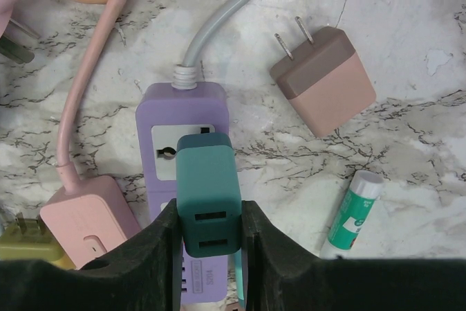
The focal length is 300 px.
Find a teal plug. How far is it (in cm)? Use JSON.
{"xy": [207, 181], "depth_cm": 12.7}
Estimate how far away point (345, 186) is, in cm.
22.1
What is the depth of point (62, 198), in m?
0.182
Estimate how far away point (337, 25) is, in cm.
16.7
